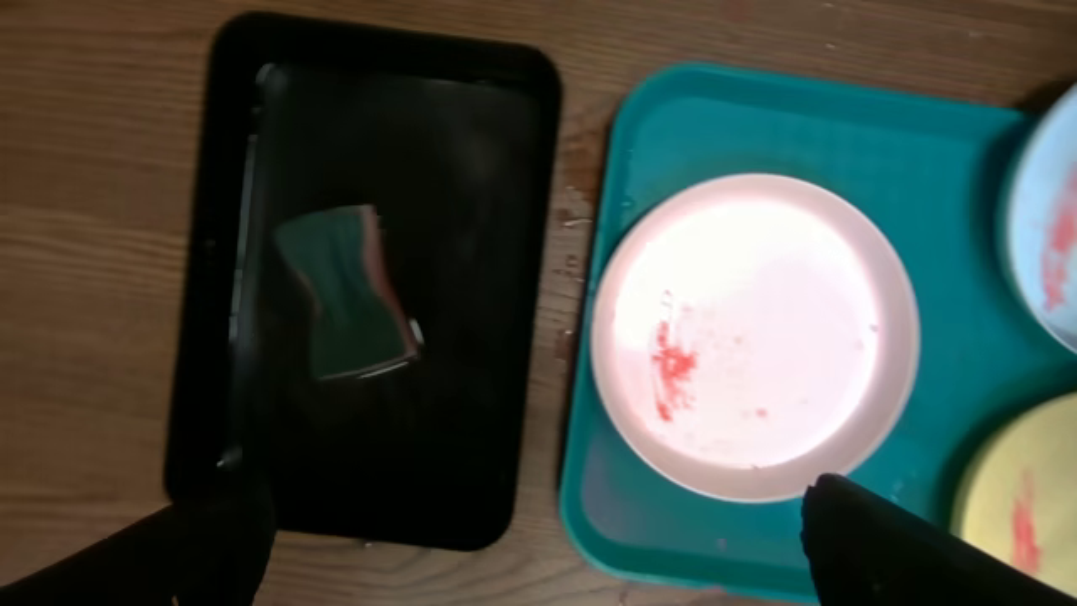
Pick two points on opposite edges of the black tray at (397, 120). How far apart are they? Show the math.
True span ≈ 18.6 cm
Edge pixels: (189, 261), (534, 301)
Span in pixels = √((534 − 189)² + (301 − 261)²) = 347 px
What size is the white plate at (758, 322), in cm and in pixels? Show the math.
True span ≈ 18.8 cm
Edge pixels: (591, 338), (917, 338)
Span in pixels = 917 − 591 = 326 px
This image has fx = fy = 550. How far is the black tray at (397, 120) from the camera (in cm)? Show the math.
Depth = focal length × true span / span in pixels = 550 × 18.6 / 347 = 29.5 cm
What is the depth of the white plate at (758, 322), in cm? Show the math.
Depth = focal length × true span / span in pixels = 550 × 18.8 / 326 = 31.7 cm
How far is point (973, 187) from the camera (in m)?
0.331
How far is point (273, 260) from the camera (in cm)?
32.1
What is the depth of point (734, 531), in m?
0.331
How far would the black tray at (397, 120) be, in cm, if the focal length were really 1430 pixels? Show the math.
Depth = focal length × true span / span in pixels = 1430 × 18.6 / 347 = 76.7 cm
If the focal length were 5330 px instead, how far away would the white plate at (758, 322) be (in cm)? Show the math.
Depth = focal length × true span / span in pixels = 5330 × 18.8 / 326 = 307.4 cm
